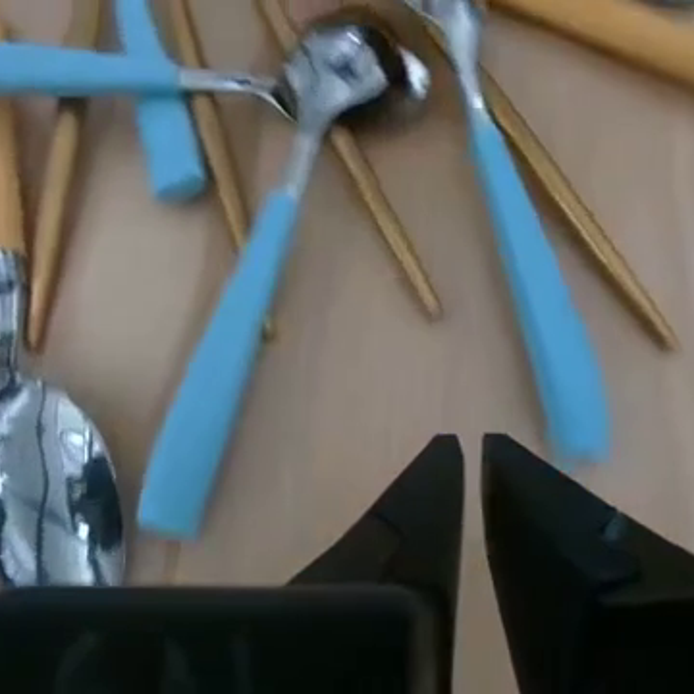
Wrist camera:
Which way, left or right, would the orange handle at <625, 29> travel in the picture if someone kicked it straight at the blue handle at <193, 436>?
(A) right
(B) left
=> B
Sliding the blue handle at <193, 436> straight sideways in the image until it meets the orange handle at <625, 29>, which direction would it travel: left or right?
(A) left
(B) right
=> B
